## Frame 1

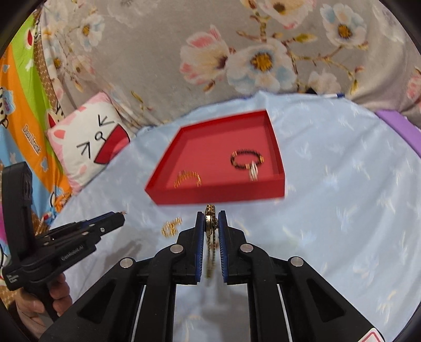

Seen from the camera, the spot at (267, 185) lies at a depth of 22.2 centimetres.
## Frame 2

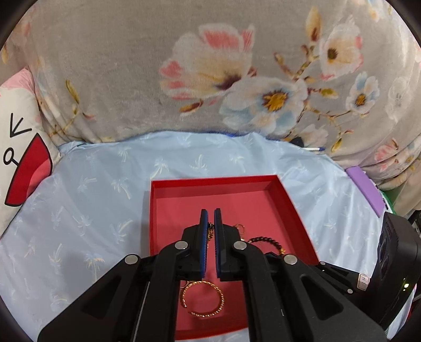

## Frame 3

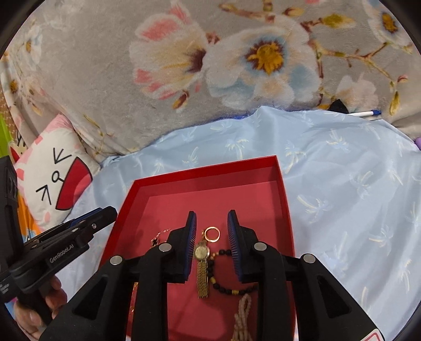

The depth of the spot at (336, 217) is 15.2 centimetres.
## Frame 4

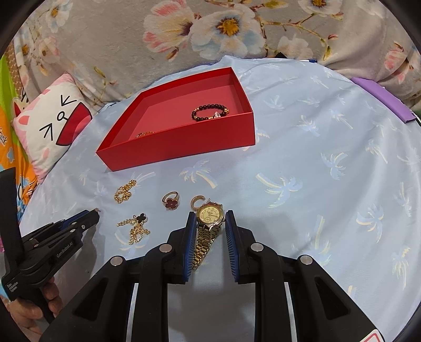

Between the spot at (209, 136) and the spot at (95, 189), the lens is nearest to the spot at (209, 136).
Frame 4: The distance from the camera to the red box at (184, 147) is 21.0 centimetres.
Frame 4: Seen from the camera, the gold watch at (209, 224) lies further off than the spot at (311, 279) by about 9.1 centimetres.
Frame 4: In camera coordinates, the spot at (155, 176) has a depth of 21.2 centimetres.
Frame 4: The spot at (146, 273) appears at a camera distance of 5.9 centimetres.
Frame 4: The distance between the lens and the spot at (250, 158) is 19.2 centimetres.
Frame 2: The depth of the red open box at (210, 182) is 28.6 centimetres.
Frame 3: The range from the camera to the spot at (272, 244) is 16.9 centimetres.
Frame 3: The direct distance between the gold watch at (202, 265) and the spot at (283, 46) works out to 35.0 centimetres.
